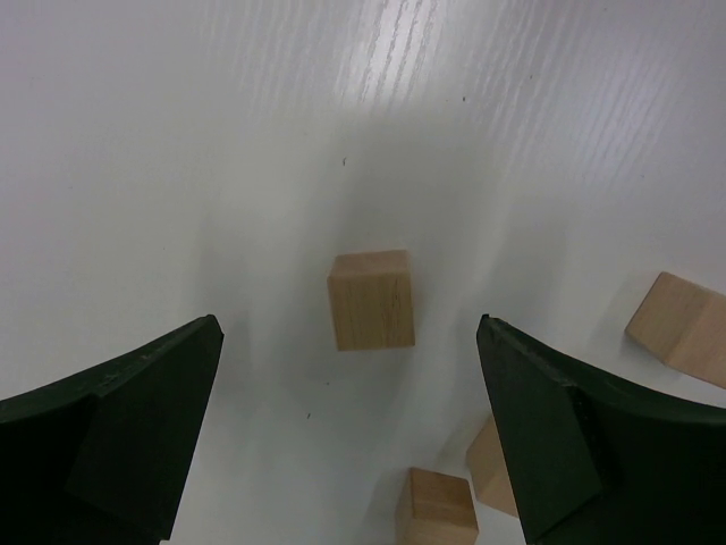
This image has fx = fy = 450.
### Which sits further from the lens, the point at (300, 494) or the tan cube located at (371, 299)?
the point at (300, 494)

### In this picture, how far from the camera is the point at (457, 489), in mm? No need to be exact.
207 millimeters

### farther from camera: the point at (161, 426) than the point at (349, 319)? Yes or no?
no

